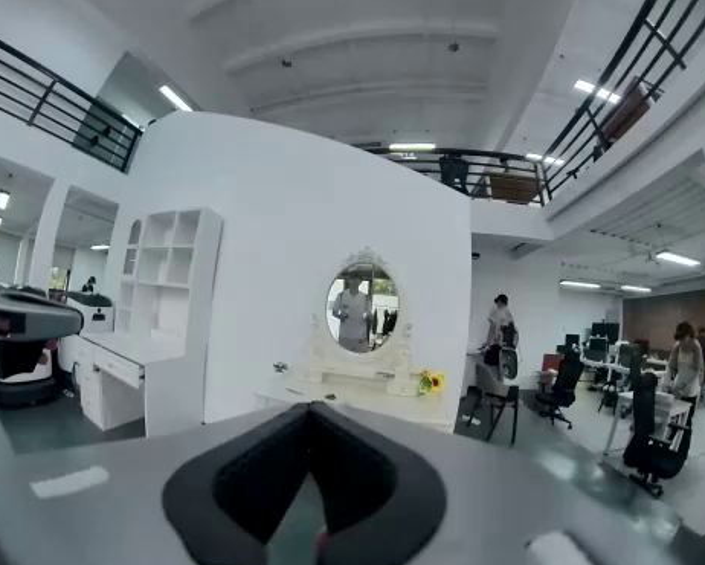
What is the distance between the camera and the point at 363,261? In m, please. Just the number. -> 1.49
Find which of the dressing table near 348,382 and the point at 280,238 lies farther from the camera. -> point at 280,238
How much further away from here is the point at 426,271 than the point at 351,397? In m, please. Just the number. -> 0.34
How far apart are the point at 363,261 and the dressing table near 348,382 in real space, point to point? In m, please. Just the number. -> 0.76
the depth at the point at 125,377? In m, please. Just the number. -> 1.06
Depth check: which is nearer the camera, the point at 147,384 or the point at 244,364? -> point at 147,384
